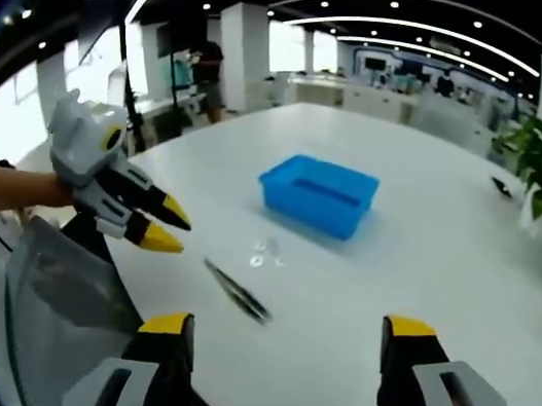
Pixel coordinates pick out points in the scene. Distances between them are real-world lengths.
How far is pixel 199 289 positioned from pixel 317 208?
0.193 m

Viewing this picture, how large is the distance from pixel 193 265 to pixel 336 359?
0.211 metres

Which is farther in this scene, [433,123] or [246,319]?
[433,123]

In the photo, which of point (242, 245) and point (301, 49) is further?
point (301, 49)

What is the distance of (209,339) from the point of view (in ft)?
0.623

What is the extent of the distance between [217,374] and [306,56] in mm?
5639

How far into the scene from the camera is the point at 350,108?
2.292m

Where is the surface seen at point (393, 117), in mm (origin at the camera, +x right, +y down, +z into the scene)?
(1348, -975, 2025)

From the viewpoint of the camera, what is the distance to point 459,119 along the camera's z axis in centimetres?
107.5

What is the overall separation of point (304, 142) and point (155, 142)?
7.659 feet

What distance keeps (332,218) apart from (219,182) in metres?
0.257

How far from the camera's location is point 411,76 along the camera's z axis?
3.474m

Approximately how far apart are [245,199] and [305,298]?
21.8cm

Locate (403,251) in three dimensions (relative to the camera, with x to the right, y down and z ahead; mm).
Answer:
(194, 70, 271)

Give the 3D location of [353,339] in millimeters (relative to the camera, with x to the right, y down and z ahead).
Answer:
(83, 141, 181)

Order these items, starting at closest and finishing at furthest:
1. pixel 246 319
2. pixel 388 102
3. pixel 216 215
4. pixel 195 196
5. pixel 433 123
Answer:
1. pixel 246 319
2. pixel 216 215
3. pixel 195 196
4. pixel 433 123
5. pixel 388 102

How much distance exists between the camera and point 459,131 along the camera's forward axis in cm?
110.6

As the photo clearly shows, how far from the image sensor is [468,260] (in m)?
0.234

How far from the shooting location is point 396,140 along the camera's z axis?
66.3 cm

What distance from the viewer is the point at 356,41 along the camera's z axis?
13.133 feet

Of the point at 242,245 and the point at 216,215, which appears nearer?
the point at 242,245

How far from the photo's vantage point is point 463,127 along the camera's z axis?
3.530ft

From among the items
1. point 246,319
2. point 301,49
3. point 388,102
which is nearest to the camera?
point 246,319
